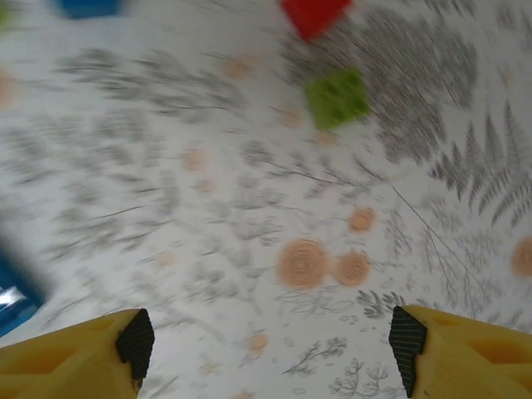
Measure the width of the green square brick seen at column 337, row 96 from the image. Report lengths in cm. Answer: 3.6 centimeters
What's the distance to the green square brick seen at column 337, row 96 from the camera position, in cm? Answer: Its depth is about 20.3 centimeters.
